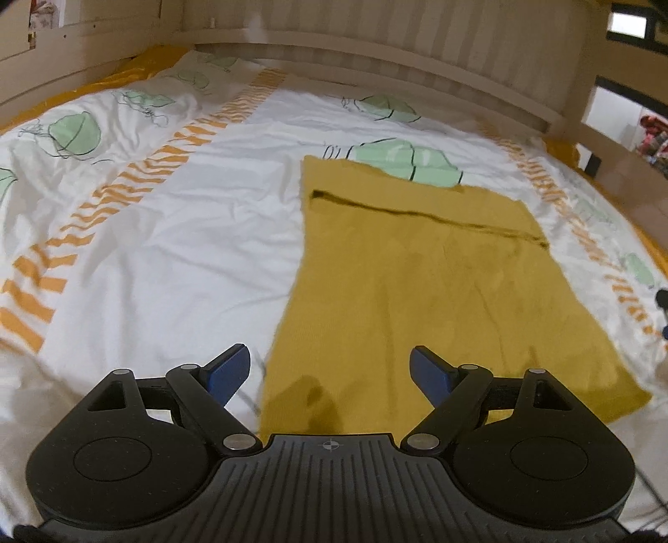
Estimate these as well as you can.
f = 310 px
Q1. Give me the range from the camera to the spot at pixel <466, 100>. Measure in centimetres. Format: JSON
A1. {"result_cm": 113.9}

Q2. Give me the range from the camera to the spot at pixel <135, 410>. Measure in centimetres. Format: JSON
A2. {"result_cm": 6.5}

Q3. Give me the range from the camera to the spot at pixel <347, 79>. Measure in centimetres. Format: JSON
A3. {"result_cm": 110.0}

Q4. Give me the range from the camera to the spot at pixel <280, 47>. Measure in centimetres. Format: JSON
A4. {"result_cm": 103.9}

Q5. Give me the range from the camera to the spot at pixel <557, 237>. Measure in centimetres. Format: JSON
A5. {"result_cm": 47.8}

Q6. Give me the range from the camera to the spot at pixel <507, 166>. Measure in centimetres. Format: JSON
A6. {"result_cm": 74.3}

